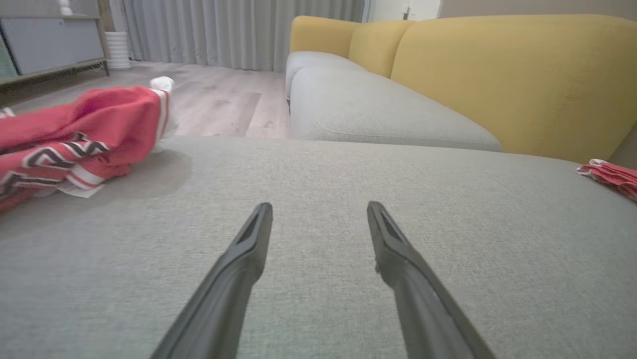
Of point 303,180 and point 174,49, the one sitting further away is point 174,49.
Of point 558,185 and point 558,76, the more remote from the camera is point 558,76.
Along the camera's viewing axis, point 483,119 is 79.9 centimeters out.
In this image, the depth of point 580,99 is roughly 56.6 centimeters.
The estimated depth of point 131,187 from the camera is 24.2 centimeters.
